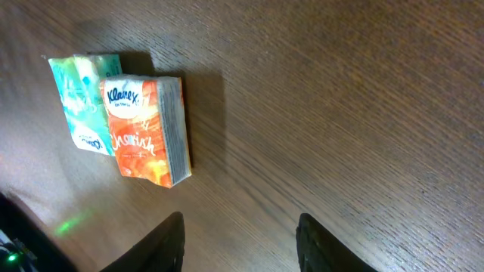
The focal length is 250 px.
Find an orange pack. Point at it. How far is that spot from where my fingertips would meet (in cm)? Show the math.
Where the fingertips would meet: at (239, 225), depth: about 9.5 cm
Orange pack: at (144, 99), depth: about 15.4 cm
Forward = object depth - fingertip depth = 15.4 - 9.5 = 5.9 cm
Right of the fingertips: about -6.0 cm
Down from the fingertips: about -5.7 cm
Straight-line distance = sqrt(forward^2 + right^2 + down^2) = sqrt(5.9^2 + (-6.0)^2 + (-5.7)^2) = 10.2 cm
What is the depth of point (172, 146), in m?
0.168
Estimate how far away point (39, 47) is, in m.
0.236
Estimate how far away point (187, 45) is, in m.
0.165
